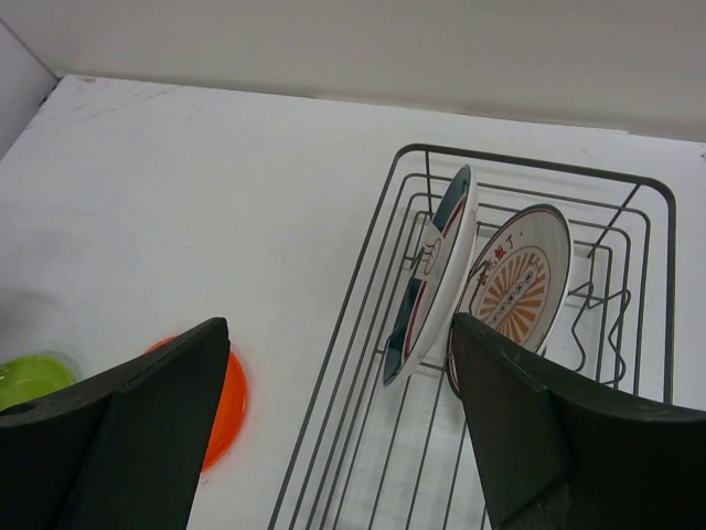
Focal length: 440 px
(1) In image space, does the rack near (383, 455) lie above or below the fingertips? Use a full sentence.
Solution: In the shot, the rack near (383, 455) is below the fingertips.
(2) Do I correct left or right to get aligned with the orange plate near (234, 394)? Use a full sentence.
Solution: From the hand's current position, the orange plate near (234, 394) is to the left.
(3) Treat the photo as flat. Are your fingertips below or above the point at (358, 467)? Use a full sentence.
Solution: The fingertips appear above the point at (358, 467) in the photo.
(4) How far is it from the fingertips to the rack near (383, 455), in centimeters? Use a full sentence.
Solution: Measured at the fingertips, my distance to the rack near (383, 455) is 31.3 cm.
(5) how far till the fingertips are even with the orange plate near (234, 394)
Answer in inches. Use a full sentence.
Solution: Looking down the gripper's axis, the fingertips are behind the orange plate near (234, 394) by 4.3 in.
